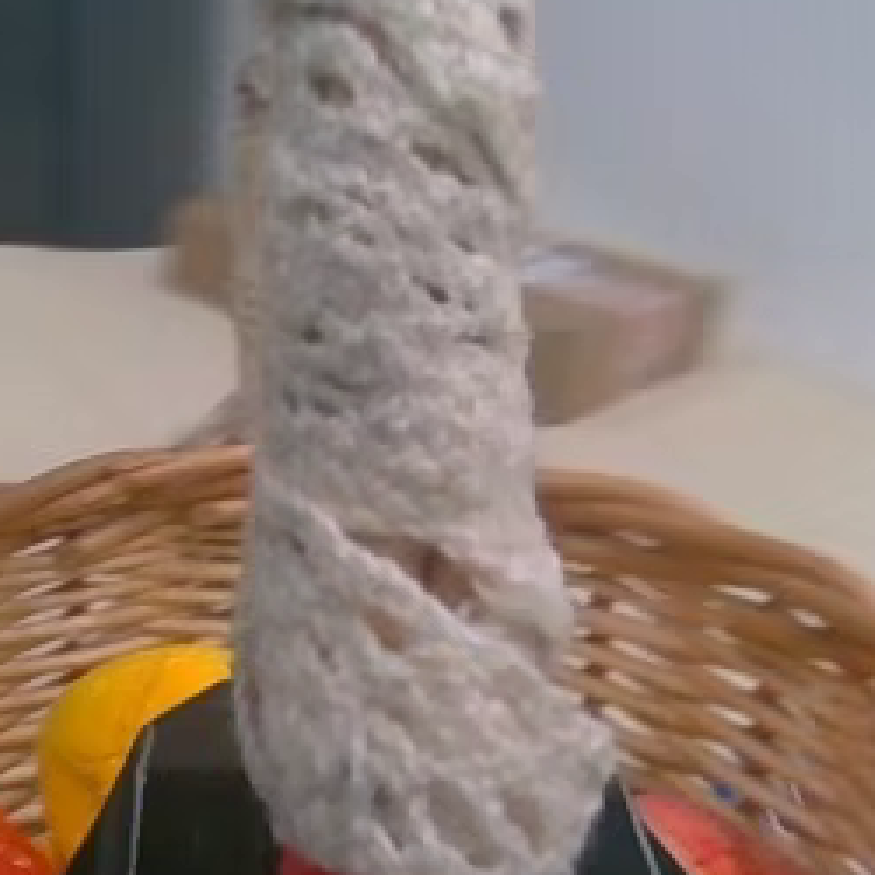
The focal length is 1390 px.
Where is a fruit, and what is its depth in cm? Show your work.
Location: (89, 736)
Edge pixels: (43, 801), (182, 644)
Span in the image = sqrt((182 - 43)**2 + (801 - 644)**2) = 210 px
Physical span ~ 3.5 cm
Depth = focal length * physical span / span in the image = 1390 * 3.5 / 210 = 23.2 cm
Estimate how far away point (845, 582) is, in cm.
23.5
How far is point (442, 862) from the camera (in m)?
0.060
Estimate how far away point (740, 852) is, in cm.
22.3
